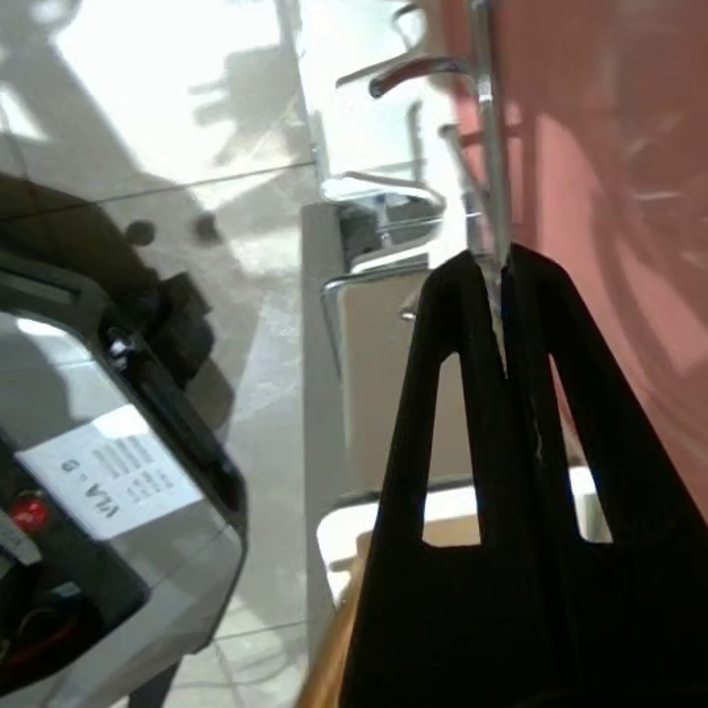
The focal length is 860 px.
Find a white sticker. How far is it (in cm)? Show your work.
Pixel: (107, 469)
Opposite edges: (57, 499), (169, 449)
Apparent size = sqrt((169 - 57)**2 + (499 - 449)**2) = 123 px
True size ~ 9.6 cm
Distance from the camera = focal length * true size / apparent size = 860 * 9.6 / 123 = 67.1 cm
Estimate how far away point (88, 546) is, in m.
0.67
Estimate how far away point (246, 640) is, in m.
1.11
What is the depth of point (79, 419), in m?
0.61
